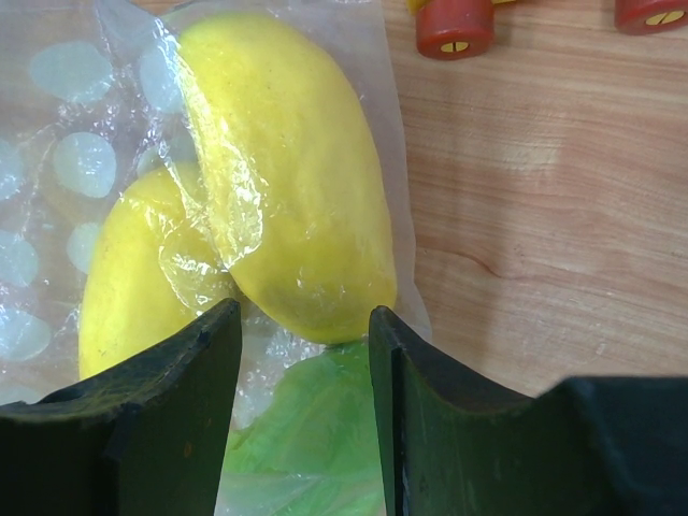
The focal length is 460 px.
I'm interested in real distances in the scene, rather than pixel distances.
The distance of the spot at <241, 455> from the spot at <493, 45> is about 7 inches.
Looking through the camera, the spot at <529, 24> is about 7 inches away.
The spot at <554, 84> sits 7 inches from the camera.
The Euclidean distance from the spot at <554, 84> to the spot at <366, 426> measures 6 inches.
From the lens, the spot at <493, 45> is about 7 inches away.
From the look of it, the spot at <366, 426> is 7 inches from the camera.
